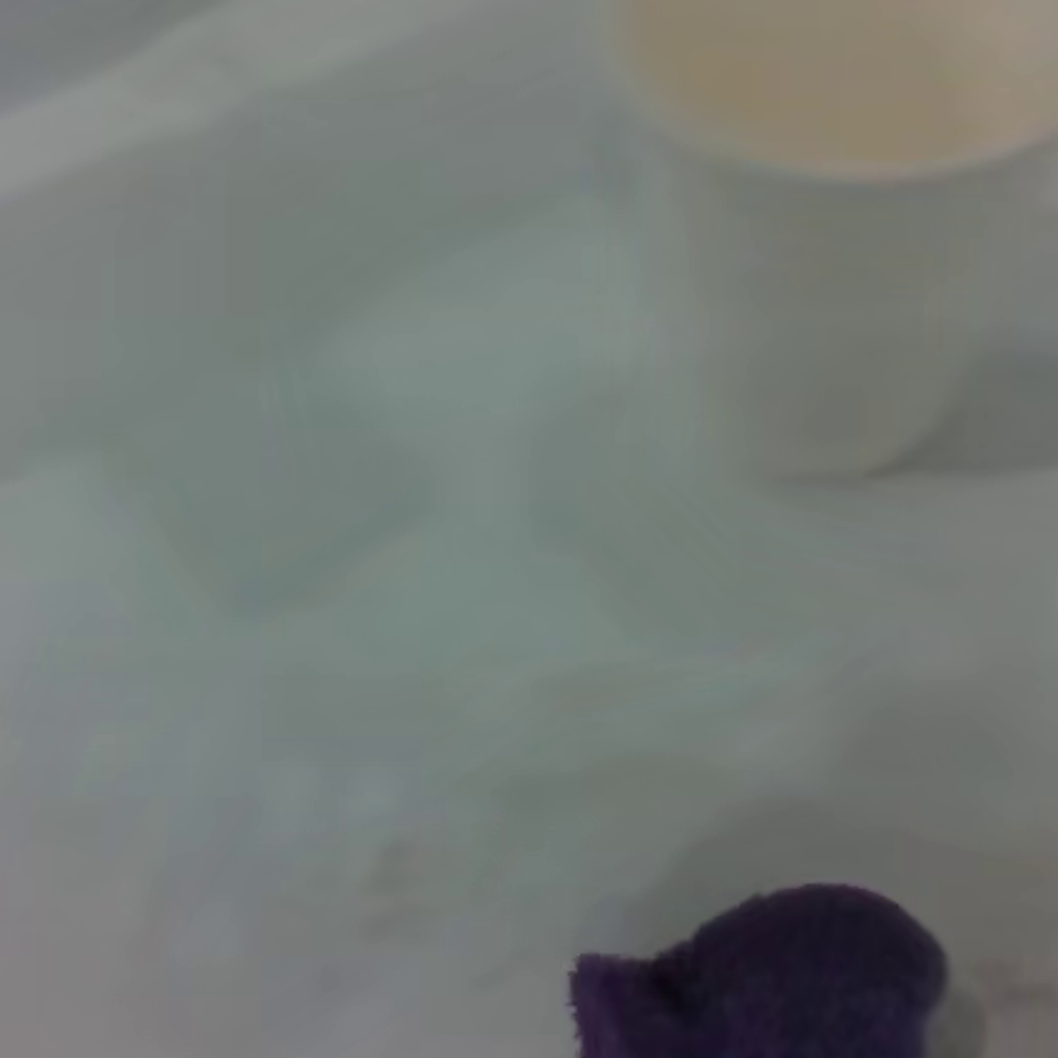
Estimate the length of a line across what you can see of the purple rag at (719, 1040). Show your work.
True size: about 4.7 cm
Endpoints: (581, 1040), (924, 1040)
Size in the image = 924 - 581 = 343 px
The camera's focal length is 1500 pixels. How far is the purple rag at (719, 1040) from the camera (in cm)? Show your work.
Distance = focal length * true size / size in the image = 1500 * 4.7 / 343 = 20.6 cm
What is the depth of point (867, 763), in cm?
24.6
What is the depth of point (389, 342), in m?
0.301
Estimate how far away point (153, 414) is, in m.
0.296
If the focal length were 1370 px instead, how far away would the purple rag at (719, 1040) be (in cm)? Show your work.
Distance = focal length * true size / size in the image = 1370 * 4.7 / 343 = 18.8 cm
